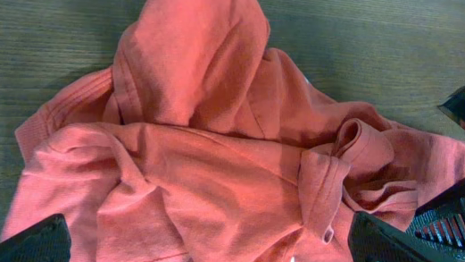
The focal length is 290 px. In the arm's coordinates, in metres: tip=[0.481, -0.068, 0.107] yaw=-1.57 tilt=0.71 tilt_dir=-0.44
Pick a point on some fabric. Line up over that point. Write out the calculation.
Fabric: at (207, 169)
Spot straight below the gripper: (162, 205)
Error right in the picture ≈ 0.028 m
Error up in the picture ≈ 0.021 m
Picture right, in the arm's axes = (cos(yaw), sin(yaw)) = (cos(-1.57), sin(-1.57)) = (0.001, -1.000)
Picture up, in the arm's axes = (-sin(yaw), cos(yaw)) = (1.000, 0.001)
Move = error right × picture right + error up × picture up = 0.028 × (0.001, -1.000) + 0.021 × (1.000, 0.001) = (0.021, -0.028) m
Target = tip + move = (0.481, -0.068) + (0.021, -0.028) = (0.502, -0.096) m
Length of the move = √(0.021² + (-0.028)²) = 0.035 m
Lined up before moving (within 0.02 m)? 0.035 ≥ 0.02, so no
